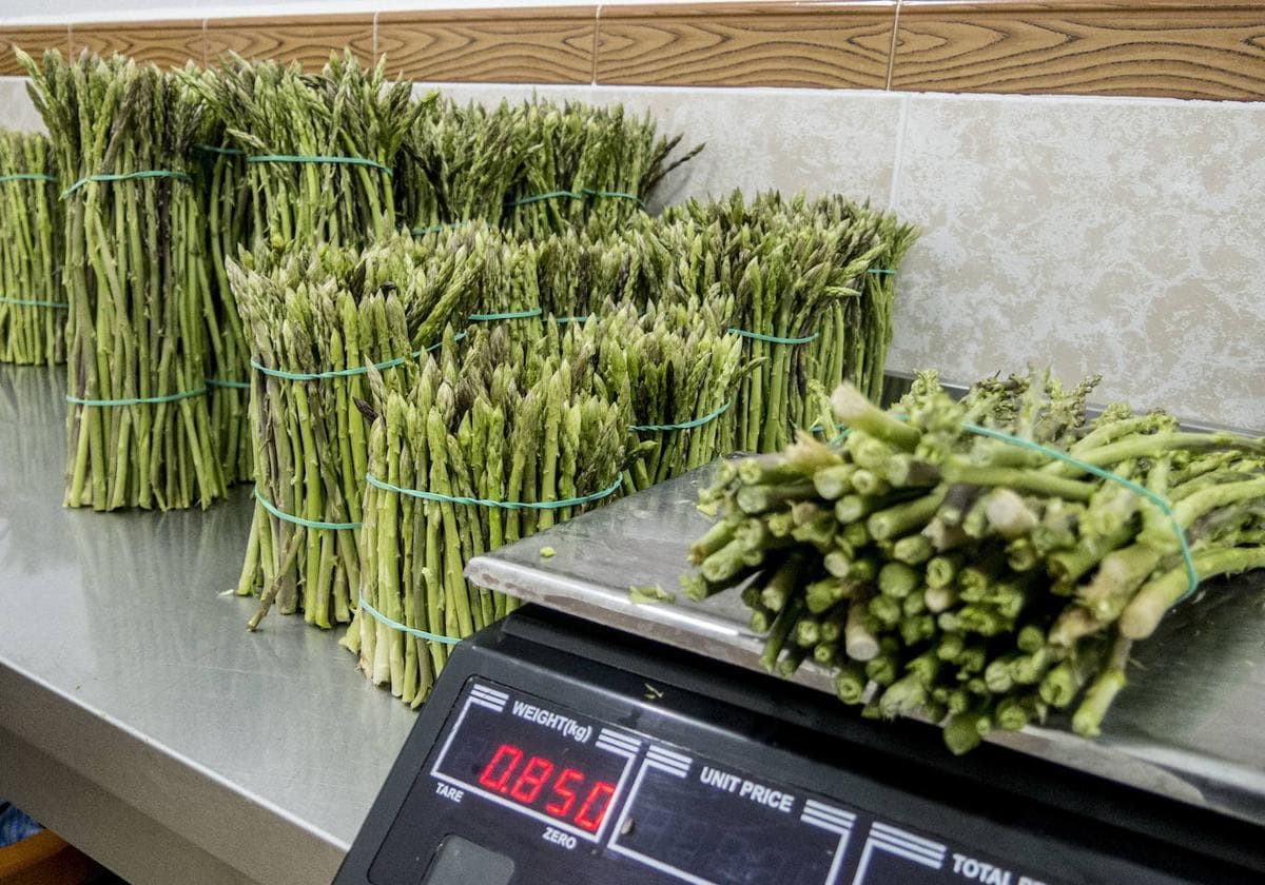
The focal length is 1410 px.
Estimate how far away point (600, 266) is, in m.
0.770
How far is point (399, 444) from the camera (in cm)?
57.9
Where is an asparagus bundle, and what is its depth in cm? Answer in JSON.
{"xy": [129, 286], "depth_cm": 82.7}
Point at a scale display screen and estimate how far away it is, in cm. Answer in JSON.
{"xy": [536, 761], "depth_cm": 45.5}
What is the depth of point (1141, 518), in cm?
39.6
